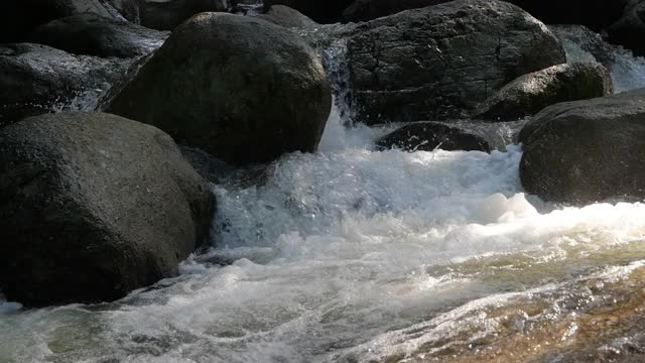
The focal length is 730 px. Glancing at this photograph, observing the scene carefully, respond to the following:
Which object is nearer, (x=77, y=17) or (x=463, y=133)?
(x=463, y=133)

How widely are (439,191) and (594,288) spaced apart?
129 inches

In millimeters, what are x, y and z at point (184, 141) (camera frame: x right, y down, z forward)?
(-1301, -376, 6867)

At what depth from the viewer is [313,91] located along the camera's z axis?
6.91 m

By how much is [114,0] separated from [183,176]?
468 inches

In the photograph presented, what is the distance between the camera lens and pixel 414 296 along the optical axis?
396 cm

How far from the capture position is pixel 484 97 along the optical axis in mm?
9633

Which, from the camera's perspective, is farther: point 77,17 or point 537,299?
point 77,17

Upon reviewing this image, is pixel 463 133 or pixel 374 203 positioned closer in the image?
pixel 374 203

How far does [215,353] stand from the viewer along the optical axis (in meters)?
3.50

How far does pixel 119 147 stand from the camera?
5223mm

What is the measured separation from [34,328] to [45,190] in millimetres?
923

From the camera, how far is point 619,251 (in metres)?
4.47

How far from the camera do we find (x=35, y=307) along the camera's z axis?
4.56m

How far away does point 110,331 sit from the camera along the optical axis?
395 cm

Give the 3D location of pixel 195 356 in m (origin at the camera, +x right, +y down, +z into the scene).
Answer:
(-0.61, 0.84, 3.48)

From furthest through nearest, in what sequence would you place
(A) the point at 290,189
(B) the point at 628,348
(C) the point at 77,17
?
(C) the point at 77,17
(A) the point at 290,189
(B) the point at 628,348

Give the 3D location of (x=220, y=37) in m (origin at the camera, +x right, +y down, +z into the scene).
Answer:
(-0.96, -1.35, 6.84)

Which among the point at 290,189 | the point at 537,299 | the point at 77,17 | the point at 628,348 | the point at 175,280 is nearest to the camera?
the point at 628,348

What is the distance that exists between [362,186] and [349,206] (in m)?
0.38

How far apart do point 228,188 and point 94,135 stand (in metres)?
1.55

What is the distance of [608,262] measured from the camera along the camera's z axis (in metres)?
4.19

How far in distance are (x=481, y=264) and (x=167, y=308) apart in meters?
1.92
